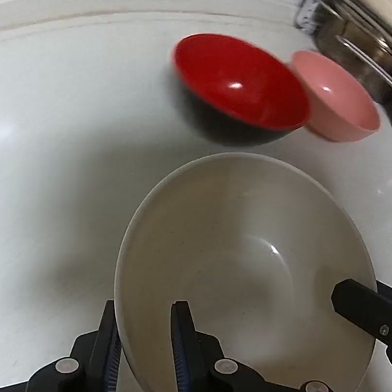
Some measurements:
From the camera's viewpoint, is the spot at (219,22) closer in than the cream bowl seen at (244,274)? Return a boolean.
false
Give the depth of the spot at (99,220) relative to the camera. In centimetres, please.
21.0 cm
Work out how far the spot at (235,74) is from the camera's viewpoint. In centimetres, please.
27.8 cm
